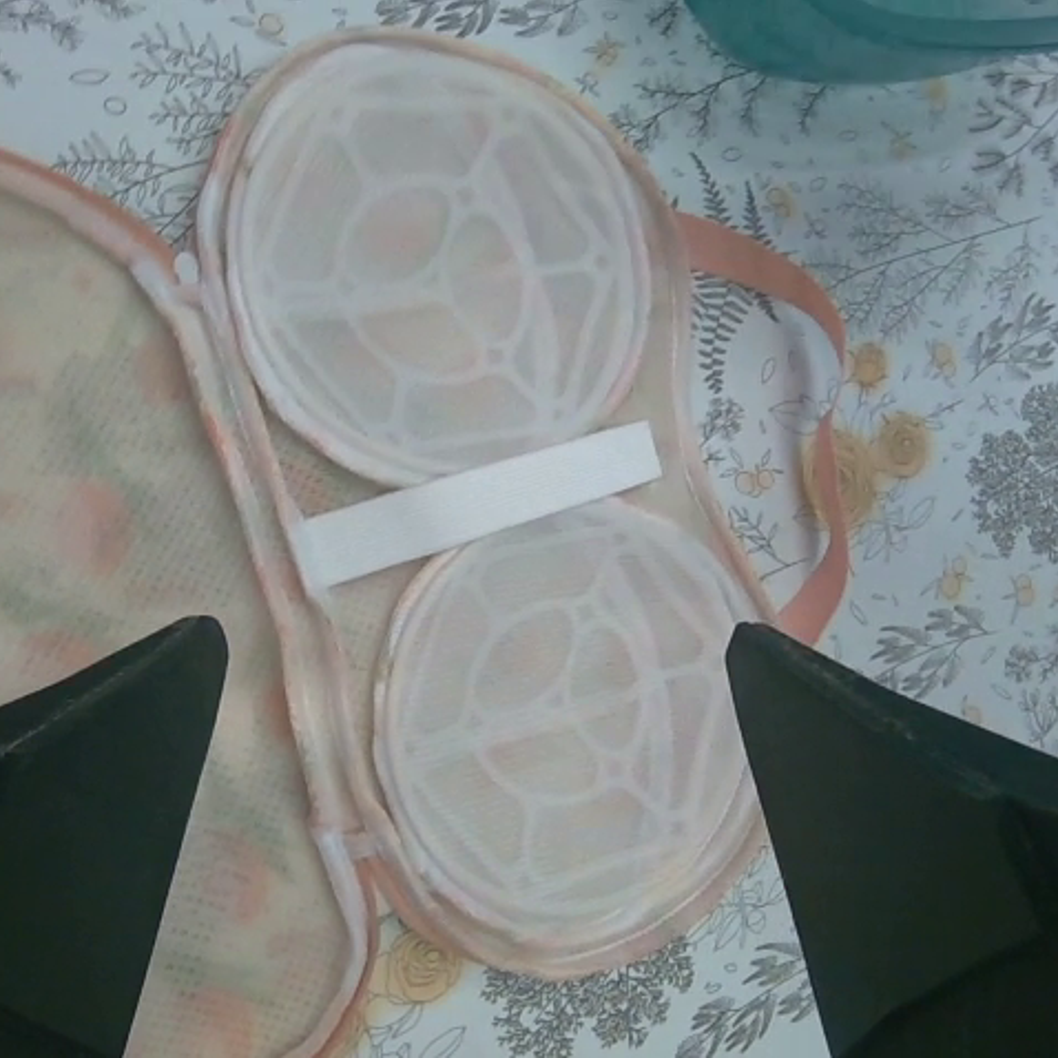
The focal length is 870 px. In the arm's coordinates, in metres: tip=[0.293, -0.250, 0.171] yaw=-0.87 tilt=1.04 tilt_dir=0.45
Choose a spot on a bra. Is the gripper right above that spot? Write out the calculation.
Bra: at (379, 432)
Going straight down, the gripper lands at: (316, 636)
Error right in the picture ≈ 0.019 m
Error up in the picture ≈ 0.065 m
Picture right, in the arm's axes = (cos(yaw), sin(yaw)) = (cos(-0.87), sin(-0.87)) = (0.645, -0.764)
Picture up, in the arm's axes = (-sin(yaw), cos(yaw)) = (0.764, 0.645)
Move = error right · picture right + error up · picture up = 0.019 · (0.645, -0.764) + 0.065 · (0.764, 0.645) = (0.062, 0.027) m
Goal = tip + move = (0.293, -0.250) + (0.062, 0.027) = (0.355, -0.223) m
Distance to move = √(0.062² + 0.027²) = 0.068 m
Lined up (within 0.02 m)? 0.068 ≥ 0.02, so no
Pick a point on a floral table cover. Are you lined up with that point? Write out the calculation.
Floral table cover: at (999, 222)
Going straight down, the gripper lands at: (316, 636)
Error right in the picture ≈ 0.325 m
Error up in the picture ≈ 0.198 m
Picture right, in the arm's axes = (cos(yaw), sin(yaw)) = (cos(-0.87), sin(-0.87)) = (0.645, -0.764)
Picture up, in the arm's axes = (-sin(yaw), cos(yaw)) = (0.764, 0.645)
Move = error right · picture right + error up · picture up = 0.325 · (0.645, -0.764) + 0.198 · (0.764, 0.645) = (0.361, -0.121) m
Goal = tip + move = (0.293, -0.250) + (0.361, -0.121) = (0.654, -0.371) m
Distance to move = √(0.361² + (-0.121)²) = 0.381 m
Lined up (within 0.02 m)? 0.381 ≥ 0.02, so no
